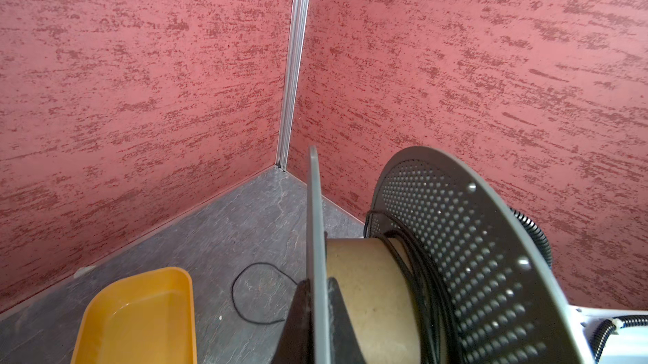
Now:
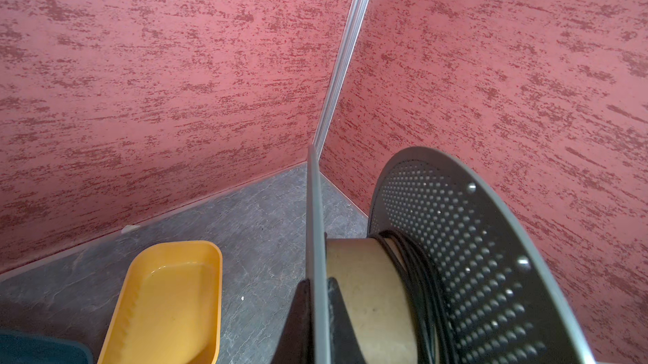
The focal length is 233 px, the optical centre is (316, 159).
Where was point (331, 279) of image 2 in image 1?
on the gripper
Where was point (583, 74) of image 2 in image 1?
[506, 44]
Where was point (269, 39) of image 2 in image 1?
[210, 46]
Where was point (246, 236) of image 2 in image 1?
[218, 252]
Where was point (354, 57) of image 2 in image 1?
[304, 54]
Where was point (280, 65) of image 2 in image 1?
[228, 71]
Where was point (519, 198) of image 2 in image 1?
[471, 166]
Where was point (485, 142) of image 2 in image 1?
[435, 118]
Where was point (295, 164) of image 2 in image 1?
[263, 169]
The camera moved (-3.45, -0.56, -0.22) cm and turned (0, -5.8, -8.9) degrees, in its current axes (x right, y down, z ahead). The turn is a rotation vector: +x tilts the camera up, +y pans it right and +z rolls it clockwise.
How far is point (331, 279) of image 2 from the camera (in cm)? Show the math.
In image 1: it moves with the camera, so can't triangulate
Depth by eye ≈ 9.2 cm
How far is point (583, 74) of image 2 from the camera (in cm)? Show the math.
In image 1: (506, 44)
Lens distortion: small, but non-square pixels can throw off triangulation
Depth by eye ≈ 43.1 cm
